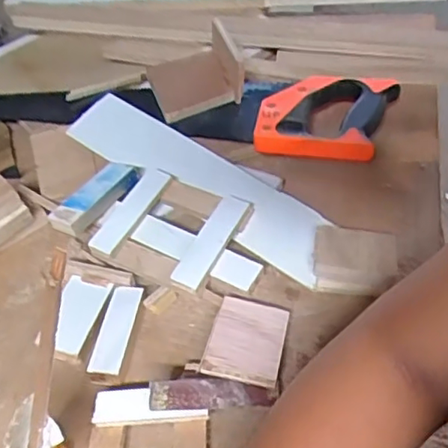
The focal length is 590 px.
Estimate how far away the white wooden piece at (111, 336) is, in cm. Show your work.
Opposite edges: (130, 286), (102, 374)
Actual size ≈ 8.1 cm
Apparent size = sqrt((130 - 102)^2 + (374 - 286)^2) = 92 px
Depth = focal length * actual size / apparent size = 590 * 8.1 / 92 = 51.9 cm
